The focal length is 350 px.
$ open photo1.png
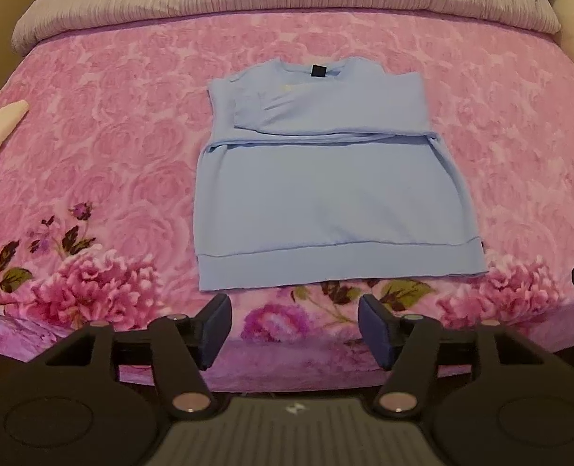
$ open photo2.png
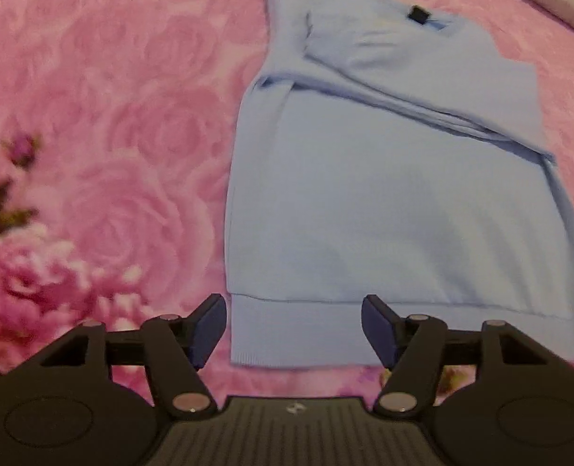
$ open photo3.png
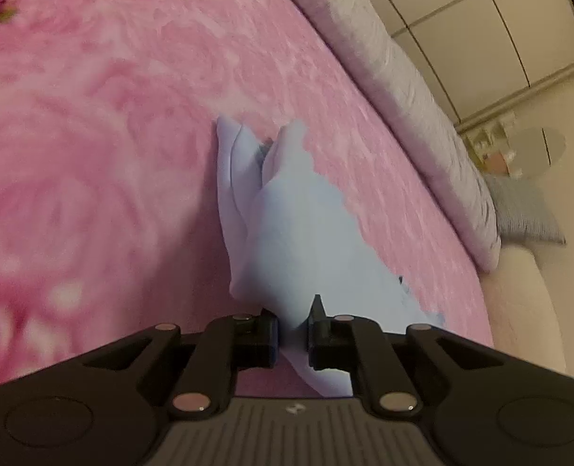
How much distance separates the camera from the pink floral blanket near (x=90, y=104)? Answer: about 16.8 cm
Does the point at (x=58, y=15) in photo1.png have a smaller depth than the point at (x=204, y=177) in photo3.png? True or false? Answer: false
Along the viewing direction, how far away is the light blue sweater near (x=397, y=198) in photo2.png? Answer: about 32.4 cm
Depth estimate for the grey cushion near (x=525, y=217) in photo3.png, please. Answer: about 123.6 cm
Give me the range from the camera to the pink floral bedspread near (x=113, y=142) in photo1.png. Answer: about 63.3 cm
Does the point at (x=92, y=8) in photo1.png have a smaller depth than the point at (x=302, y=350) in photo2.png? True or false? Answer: false
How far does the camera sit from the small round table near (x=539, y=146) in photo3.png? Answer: about 169.1 cm
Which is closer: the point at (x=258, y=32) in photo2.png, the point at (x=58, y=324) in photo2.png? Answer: the point at (x=58, y=324) in photo2.png
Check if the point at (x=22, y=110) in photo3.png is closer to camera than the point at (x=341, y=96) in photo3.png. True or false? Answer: true
